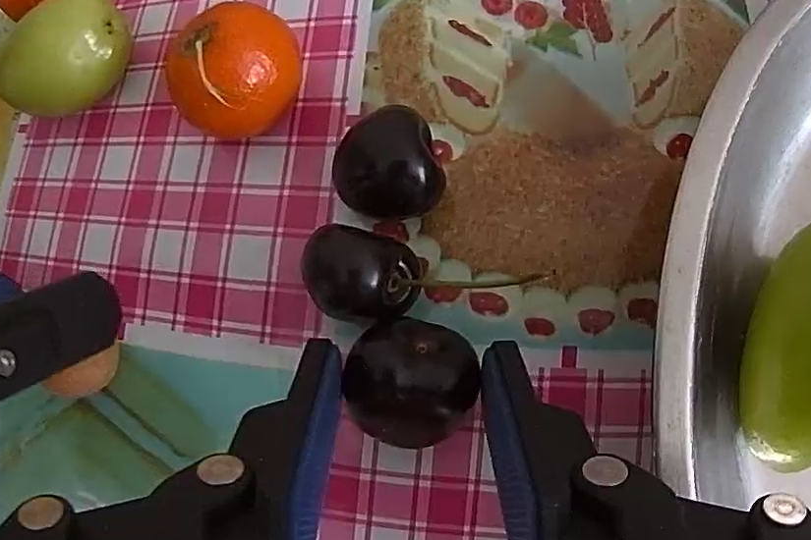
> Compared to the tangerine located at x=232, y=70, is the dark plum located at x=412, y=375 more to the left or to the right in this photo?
Right
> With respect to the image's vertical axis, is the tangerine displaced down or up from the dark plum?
Up
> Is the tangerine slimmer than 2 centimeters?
No
